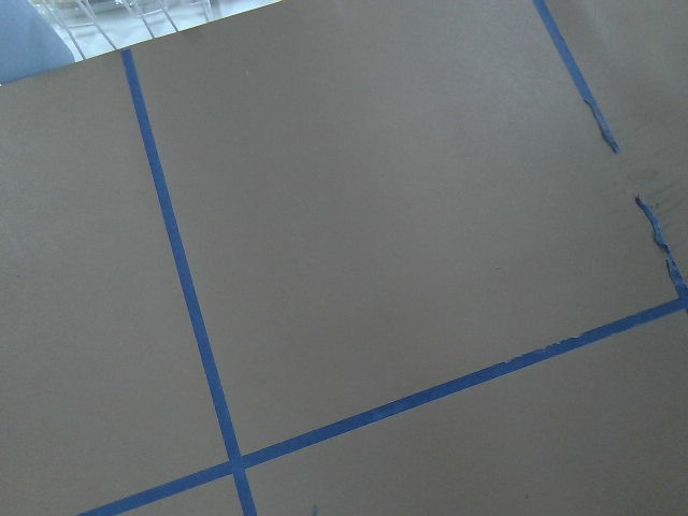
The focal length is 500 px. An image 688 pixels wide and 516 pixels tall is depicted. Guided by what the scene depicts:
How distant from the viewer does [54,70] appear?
477 millimetres

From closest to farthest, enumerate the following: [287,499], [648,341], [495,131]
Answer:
[287,499] → [648,341] → [495,131]

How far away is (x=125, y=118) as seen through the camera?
0.466 m

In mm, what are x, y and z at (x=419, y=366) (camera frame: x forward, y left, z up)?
(415, -62, -87)

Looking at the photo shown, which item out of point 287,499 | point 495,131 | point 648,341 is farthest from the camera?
point 495,131

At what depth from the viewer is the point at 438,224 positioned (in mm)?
442

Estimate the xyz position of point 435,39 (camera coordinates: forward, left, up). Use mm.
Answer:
(484, -88, 215)

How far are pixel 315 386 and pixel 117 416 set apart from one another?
16.3 centimetres

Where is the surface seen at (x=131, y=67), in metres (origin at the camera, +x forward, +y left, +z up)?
(0.478, 0.204, 0.186)

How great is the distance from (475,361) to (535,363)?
0.164 feet

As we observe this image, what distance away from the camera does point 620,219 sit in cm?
44.3

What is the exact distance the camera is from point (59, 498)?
0.393 m

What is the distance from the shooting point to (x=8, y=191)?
1.476 ft

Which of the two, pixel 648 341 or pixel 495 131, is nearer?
pixel 648 341

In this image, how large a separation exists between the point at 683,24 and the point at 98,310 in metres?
0.612

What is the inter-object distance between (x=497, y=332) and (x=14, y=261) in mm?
422

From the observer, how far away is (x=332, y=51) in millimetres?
481

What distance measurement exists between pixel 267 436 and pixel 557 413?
0.775 feet

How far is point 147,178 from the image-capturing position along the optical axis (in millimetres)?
453

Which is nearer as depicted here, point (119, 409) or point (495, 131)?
point (119, 409)

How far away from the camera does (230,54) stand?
48.1 centimetres

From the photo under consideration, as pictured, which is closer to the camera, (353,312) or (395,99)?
(353,312)

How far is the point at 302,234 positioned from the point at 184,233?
10.4 centimetres
